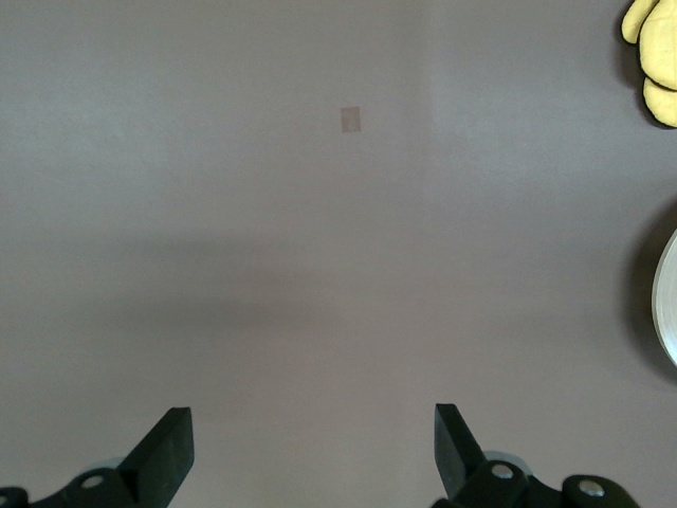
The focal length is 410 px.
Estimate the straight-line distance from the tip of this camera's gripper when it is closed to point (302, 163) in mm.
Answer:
402

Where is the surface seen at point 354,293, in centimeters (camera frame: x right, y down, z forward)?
(1.7, 4.6, 54.7)

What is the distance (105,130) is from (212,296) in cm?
25.3

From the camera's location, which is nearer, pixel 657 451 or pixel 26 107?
pixel 26 107

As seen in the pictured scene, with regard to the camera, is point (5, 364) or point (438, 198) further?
point (5, 364)

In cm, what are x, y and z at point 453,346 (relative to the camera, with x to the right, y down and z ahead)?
(15.1, 11.9, 55.5)

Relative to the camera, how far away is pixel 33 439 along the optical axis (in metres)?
0.607

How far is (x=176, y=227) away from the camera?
1.776 feet

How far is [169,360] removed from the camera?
57.6cm

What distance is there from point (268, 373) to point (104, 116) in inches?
15.72

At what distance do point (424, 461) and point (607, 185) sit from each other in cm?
44.8

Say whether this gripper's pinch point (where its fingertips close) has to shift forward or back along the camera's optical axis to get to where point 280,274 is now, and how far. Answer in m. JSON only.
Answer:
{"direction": "forward", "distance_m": 0.382}

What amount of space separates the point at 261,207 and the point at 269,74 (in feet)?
0.539

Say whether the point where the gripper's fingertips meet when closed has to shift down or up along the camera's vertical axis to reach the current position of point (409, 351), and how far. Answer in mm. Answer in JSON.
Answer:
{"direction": "down", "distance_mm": 65}

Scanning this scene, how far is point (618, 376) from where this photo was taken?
0.555 metres

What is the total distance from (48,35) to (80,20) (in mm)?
46

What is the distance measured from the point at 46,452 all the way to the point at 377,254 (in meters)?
0.577

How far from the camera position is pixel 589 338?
547 millimetres

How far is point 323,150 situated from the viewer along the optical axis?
1.694ft

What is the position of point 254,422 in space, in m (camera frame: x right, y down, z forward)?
(-0.126, 0.236, 0.588)

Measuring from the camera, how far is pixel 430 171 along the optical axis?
516 millimetres

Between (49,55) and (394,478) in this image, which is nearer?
(49,55)

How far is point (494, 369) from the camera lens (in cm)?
56.0

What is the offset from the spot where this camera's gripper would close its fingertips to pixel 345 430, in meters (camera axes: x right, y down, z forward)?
(0.015, 0.183, 0.420)

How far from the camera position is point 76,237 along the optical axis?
549 millimetres
